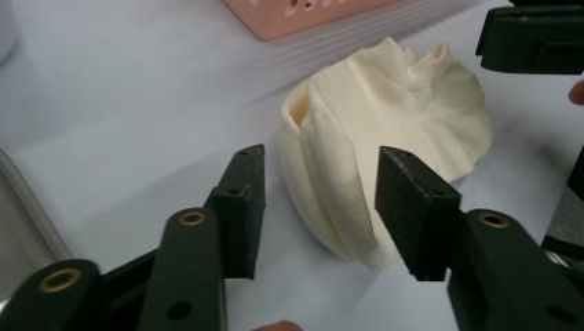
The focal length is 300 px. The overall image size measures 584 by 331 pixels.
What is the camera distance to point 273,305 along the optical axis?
4.18 inches

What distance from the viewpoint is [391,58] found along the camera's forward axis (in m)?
0.141

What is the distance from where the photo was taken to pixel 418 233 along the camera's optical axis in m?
0.073

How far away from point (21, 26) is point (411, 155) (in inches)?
6.43

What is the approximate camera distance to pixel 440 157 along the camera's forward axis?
15.1cm

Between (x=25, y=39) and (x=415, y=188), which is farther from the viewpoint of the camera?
(x=25, y=39)

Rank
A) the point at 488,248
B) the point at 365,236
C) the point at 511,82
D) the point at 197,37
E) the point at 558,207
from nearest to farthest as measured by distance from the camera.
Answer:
the point at 488,248
the point at 365,236
the point at 197,37
the point at 558,207
the point at 511,82

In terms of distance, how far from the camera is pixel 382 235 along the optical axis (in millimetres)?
104

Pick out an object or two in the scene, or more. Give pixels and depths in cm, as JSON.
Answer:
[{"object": "cloth", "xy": [345, 179], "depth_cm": 9.1}]

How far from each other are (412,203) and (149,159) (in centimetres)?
9.6

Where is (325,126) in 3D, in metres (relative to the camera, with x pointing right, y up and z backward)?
(0.010, 0.012, -0.092)

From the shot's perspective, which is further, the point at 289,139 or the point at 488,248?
the point at 289,139

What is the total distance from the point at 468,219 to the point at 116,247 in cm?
10.4

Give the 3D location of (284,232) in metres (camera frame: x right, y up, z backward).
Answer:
(-0.003, -0.027, -0.121)

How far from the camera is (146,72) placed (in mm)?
135

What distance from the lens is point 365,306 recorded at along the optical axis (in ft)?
0.384

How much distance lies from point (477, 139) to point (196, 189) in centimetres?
14.6

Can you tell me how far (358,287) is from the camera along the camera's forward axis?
120 mm
